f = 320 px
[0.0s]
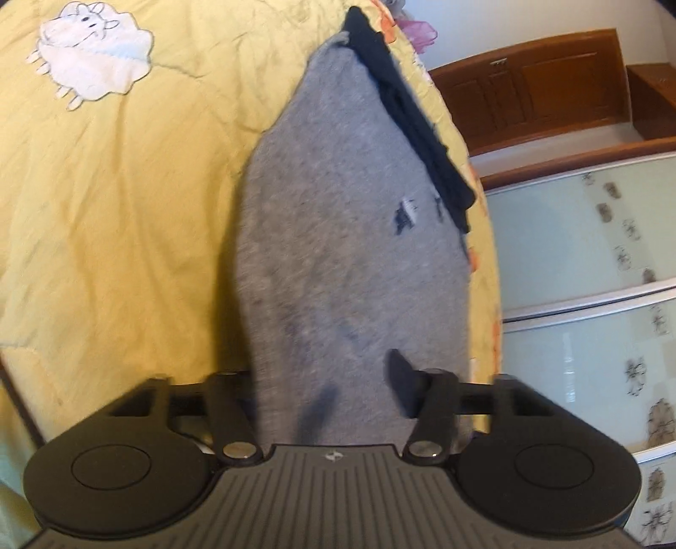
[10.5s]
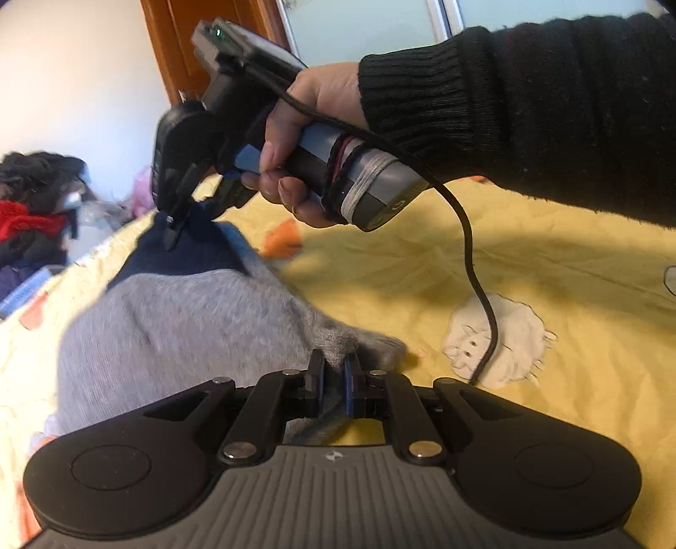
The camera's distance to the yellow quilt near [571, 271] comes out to 18.1 centimetres.
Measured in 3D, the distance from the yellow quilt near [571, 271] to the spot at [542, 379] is 10.0 centimetres.
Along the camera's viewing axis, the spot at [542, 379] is 13.0 centimetres out.
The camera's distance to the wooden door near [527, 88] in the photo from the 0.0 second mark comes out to 180.9 centimetres.
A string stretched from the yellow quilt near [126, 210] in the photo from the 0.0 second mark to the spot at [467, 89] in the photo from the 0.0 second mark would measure 267.9 centimetres.
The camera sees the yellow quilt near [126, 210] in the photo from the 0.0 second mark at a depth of 9.8 centimetres.
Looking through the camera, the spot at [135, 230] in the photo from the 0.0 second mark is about 10.1 centimetres away.
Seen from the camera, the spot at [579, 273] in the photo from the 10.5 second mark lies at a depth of 17.6 centimetres.
